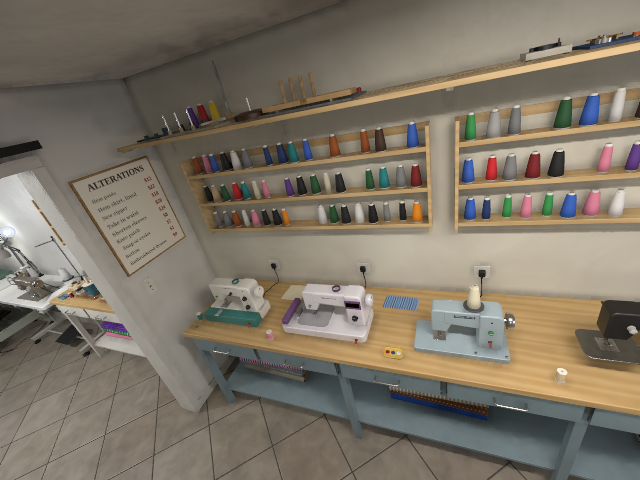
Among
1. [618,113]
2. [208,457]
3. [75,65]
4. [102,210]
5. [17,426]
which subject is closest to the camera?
[618,113]

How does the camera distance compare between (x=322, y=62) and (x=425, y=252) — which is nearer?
(x=322, y=62)

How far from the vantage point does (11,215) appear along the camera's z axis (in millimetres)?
3332

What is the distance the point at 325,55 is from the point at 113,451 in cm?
311.7

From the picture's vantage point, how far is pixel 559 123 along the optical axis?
3.856 ft

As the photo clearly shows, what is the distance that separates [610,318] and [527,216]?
50.9 centimetres

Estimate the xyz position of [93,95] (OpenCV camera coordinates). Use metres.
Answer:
(-1.330, -0.848, 1.718)

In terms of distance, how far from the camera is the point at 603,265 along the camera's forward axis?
4.781ft

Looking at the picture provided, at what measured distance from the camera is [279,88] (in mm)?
1562

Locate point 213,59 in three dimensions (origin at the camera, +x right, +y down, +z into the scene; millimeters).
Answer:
(-584, -990, 1605)

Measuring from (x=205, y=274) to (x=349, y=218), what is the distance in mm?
1447

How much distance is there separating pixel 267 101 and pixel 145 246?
1.266 m

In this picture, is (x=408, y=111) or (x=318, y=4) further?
(x=408, y=111)

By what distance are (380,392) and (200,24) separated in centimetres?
226.1

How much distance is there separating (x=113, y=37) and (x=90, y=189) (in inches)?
39.05

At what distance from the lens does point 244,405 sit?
7.770 ft

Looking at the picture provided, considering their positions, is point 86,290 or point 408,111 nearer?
point 408,111

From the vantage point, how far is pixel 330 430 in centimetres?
205.9

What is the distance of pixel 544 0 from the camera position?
1.069 m

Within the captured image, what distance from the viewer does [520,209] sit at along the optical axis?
1457 mm

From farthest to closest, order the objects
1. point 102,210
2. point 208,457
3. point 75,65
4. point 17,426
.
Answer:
point 17,426
point 208,457
point 102,210
point 75,65

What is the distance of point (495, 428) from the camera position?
1.694 m

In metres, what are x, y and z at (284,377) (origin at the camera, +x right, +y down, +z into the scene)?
(-0.278, 1.079, 2.295)
